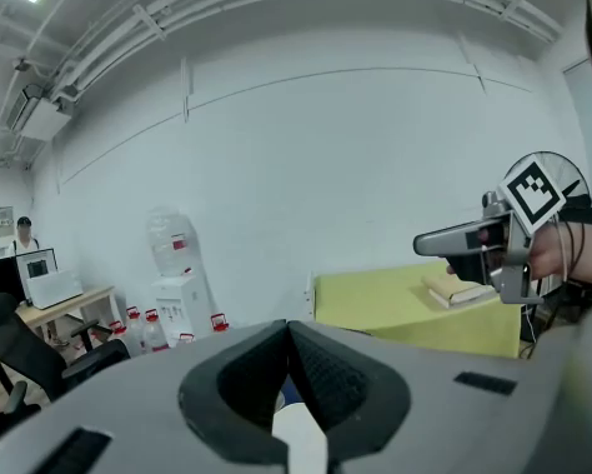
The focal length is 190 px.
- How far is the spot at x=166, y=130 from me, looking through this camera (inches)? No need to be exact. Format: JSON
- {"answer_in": 52}
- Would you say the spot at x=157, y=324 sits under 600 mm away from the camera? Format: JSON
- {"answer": false}
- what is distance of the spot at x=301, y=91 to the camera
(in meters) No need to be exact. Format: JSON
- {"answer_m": 1.18}
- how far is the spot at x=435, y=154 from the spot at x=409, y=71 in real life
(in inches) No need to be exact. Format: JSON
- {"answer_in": 28}
